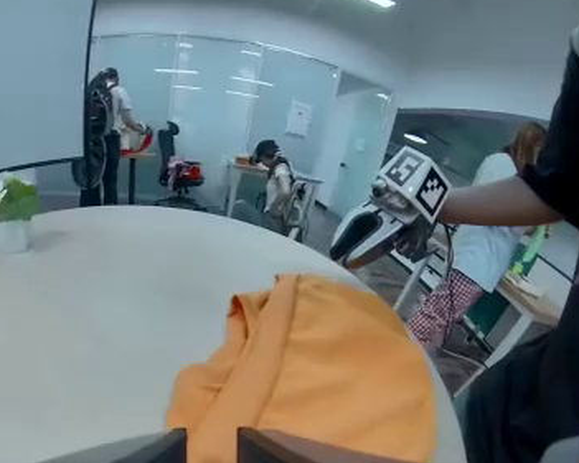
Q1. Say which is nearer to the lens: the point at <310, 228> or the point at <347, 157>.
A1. The point at <310, 228>.

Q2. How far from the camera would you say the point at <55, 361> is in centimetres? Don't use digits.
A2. Fifteen centimetres.

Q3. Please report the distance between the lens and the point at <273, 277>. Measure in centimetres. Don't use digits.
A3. Forty-six centimetres.

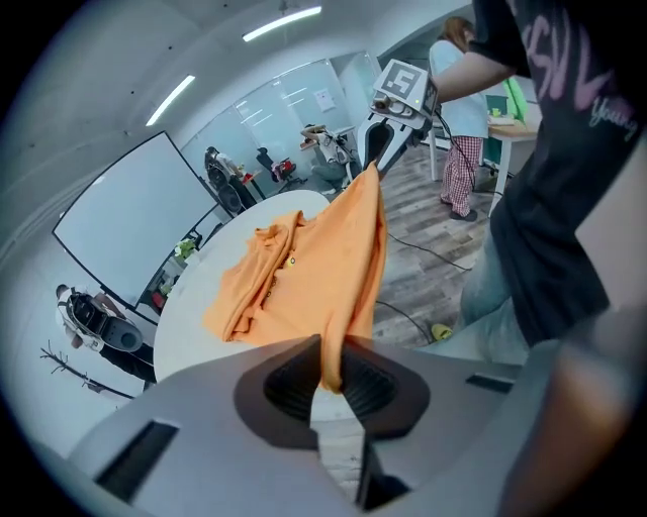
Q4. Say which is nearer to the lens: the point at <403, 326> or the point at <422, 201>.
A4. The point at <403, 326>.

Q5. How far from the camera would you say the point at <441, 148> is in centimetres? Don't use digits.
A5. One hundred ninety-eight centimetres.

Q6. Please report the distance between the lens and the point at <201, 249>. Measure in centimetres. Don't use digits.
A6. Eighty-two centimetres.

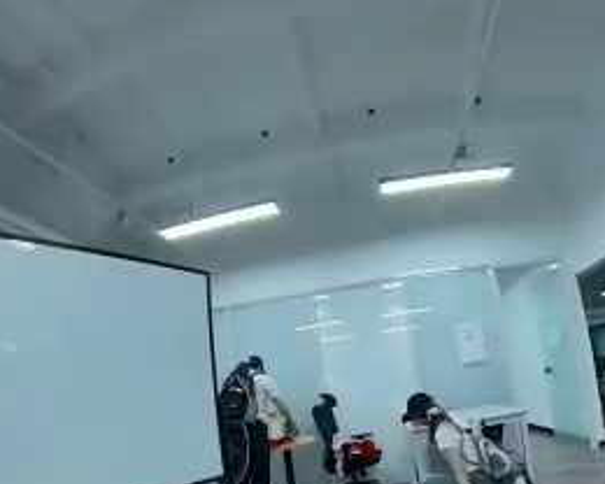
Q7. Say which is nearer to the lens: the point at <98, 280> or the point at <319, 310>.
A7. The point at <98, 280>.

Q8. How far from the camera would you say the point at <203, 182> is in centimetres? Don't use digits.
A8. Four hundred three centimetres.

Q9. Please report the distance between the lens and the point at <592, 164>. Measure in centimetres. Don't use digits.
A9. Three hundred fourteen centimetres.

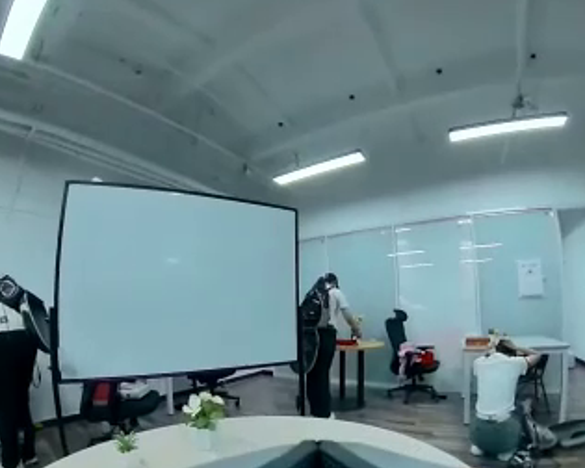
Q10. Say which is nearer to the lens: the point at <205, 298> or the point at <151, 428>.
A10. The point at <205, 298>.

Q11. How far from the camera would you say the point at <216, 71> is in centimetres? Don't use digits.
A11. Three hundred seven centimetres.

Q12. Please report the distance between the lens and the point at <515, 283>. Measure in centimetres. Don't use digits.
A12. Two hundred eighty-four centimetres.

